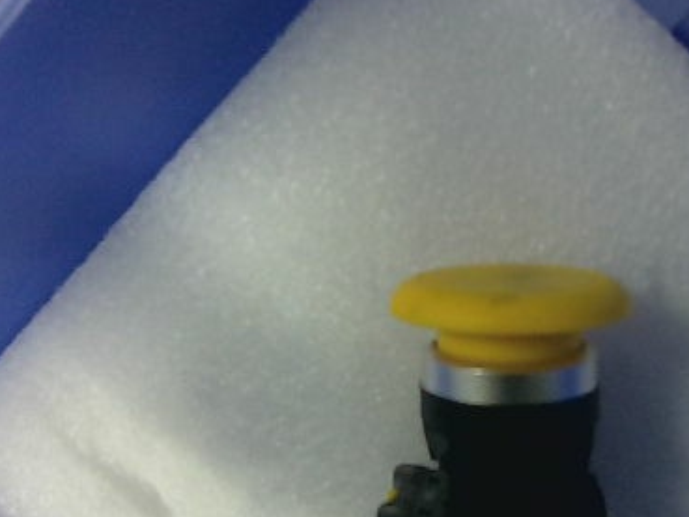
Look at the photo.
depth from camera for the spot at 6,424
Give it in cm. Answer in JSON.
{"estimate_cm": 18.0}

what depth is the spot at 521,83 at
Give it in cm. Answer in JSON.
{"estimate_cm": 15.4}

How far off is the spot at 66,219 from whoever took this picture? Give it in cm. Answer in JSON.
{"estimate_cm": 16.5}

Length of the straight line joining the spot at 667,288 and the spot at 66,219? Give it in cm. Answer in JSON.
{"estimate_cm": 11.0}

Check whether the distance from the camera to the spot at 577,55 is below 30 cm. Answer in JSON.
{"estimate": true}

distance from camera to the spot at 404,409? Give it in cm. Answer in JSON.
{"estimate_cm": 16.2}

